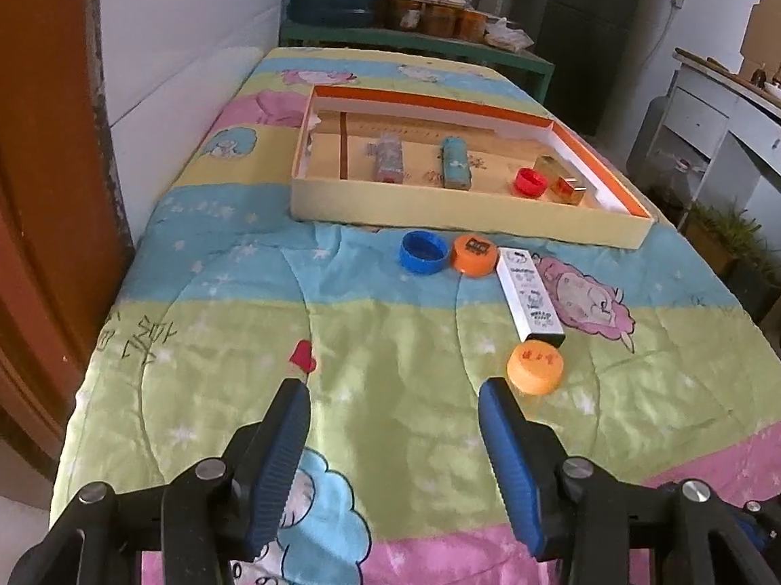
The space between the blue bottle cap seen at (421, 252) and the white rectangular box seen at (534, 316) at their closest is 3 cm.
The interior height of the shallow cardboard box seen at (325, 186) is 3 cm.
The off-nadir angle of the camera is 48 degrees.
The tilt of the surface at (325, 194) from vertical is 0 degrees.
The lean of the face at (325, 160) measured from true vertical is 85 degrees.
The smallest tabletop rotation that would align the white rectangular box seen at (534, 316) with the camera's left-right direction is 87 degrees.
